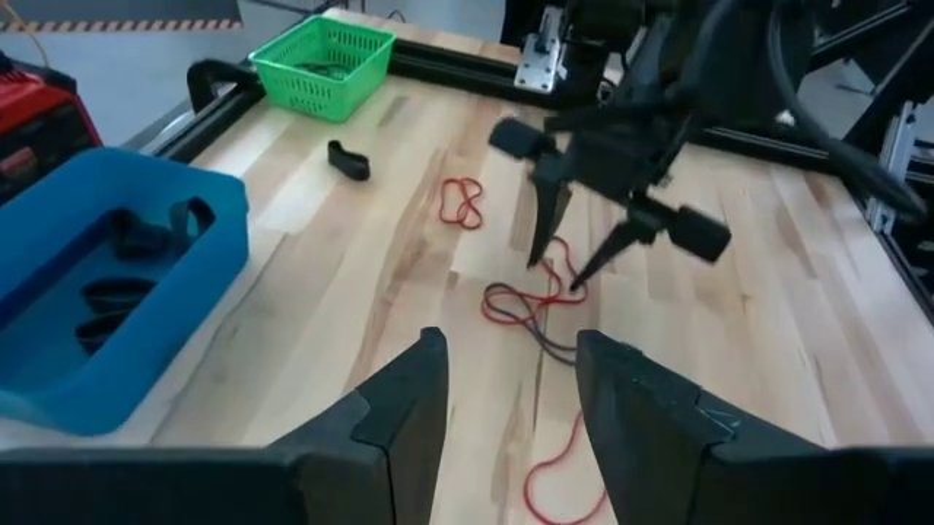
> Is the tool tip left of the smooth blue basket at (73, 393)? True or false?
false
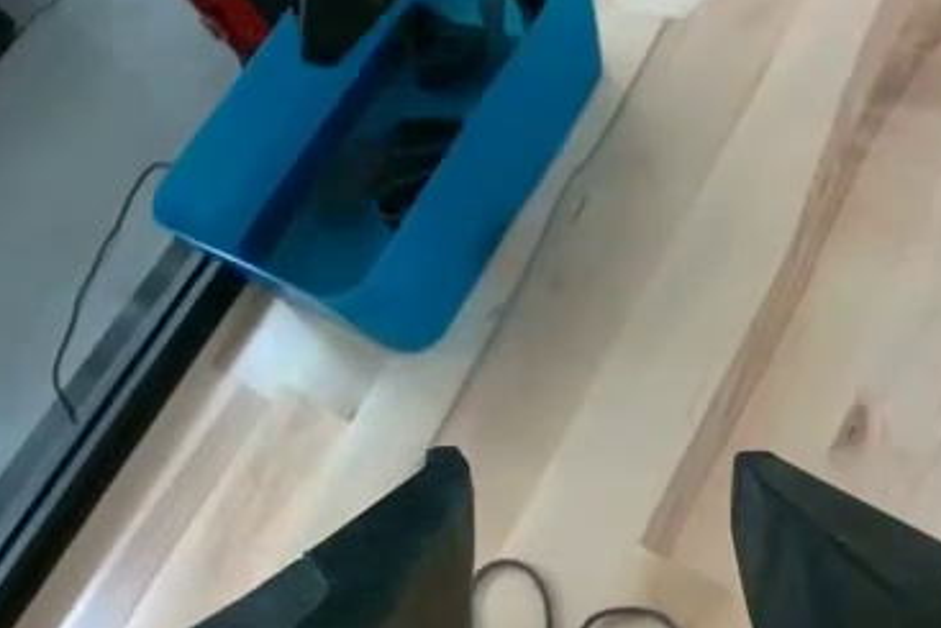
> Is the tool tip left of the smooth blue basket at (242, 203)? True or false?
false
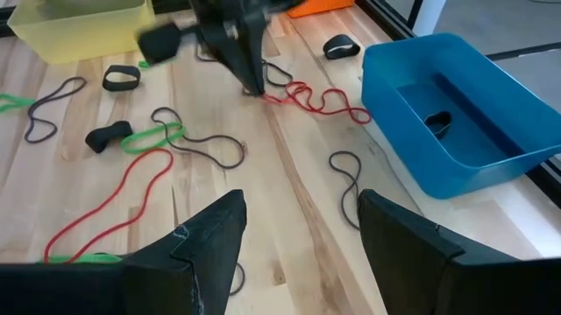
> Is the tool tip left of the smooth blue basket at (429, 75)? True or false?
true
